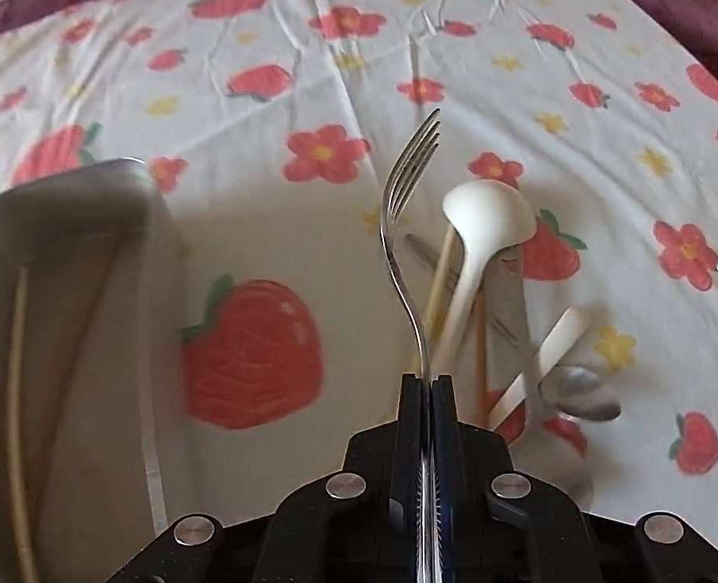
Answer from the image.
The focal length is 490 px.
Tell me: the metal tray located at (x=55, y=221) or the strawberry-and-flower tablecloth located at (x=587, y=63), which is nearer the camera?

The metal tray

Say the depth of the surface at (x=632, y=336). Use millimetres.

234 millimetres

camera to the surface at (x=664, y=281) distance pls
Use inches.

9.9 inches

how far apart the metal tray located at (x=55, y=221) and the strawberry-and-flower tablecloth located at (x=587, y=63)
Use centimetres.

44.0 centimetres

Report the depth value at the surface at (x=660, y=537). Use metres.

0.059 metres

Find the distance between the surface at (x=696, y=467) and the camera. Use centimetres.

19.3 centimetres

